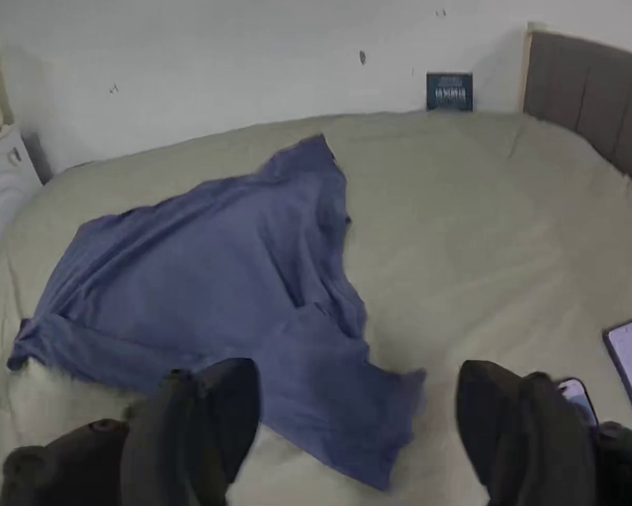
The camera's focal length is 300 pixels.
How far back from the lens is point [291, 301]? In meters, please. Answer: 0.350 meters
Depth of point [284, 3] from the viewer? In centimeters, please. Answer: 71.3 centimeters
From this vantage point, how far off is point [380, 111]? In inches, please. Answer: 37.1 inches
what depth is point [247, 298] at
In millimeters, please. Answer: 364 millimeters
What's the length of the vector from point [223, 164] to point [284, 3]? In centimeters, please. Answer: 56.4 centimeters
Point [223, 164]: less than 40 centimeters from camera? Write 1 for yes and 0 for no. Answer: 0
